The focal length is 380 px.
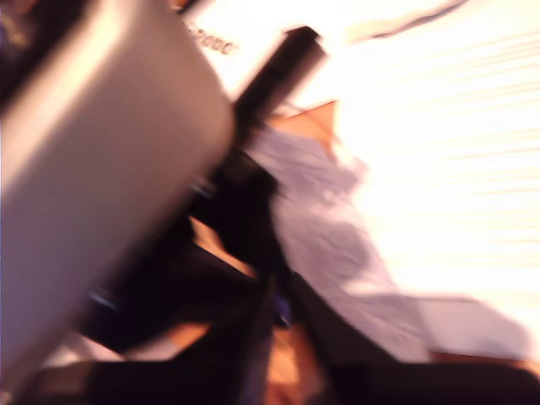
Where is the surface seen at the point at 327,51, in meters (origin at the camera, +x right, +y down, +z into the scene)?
(0.044, -0.130, 0.326)

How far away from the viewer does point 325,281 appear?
25.2cm

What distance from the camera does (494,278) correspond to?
0.210 m

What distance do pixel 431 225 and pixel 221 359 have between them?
18.9 cm

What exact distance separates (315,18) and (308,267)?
0.229 metres

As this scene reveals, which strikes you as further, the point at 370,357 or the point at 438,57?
the point at 438,57

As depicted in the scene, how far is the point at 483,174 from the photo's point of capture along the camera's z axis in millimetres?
232

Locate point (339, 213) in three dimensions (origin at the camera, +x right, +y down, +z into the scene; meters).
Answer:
(0.044, 0.006, 0.265)

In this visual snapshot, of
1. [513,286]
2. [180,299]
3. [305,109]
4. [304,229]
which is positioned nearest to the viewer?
[180,299]

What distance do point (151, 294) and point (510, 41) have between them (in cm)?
27.1

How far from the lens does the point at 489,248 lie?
21.6 cm

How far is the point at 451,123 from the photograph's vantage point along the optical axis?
252 millimetres

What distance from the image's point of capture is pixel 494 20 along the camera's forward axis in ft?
0.867

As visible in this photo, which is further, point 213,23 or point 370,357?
point 213,23

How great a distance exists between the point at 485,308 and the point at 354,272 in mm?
74

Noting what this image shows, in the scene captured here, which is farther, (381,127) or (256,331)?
(381,127)

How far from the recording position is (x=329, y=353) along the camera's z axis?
81mm

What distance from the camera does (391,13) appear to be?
0.308 m

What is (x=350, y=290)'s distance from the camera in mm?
242

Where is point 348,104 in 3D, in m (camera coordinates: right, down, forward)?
(0.056, -0.078, 0.297)

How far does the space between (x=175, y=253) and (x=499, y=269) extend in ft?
0.574

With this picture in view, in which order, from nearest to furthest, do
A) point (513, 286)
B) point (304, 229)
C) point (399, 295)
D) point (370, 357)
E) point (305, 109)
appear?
point (370, 357), point (513, 286), point (399, 295), point (304, 229), point (305, 109)

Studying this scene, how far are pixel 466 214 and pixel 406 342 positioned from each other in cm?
8.3
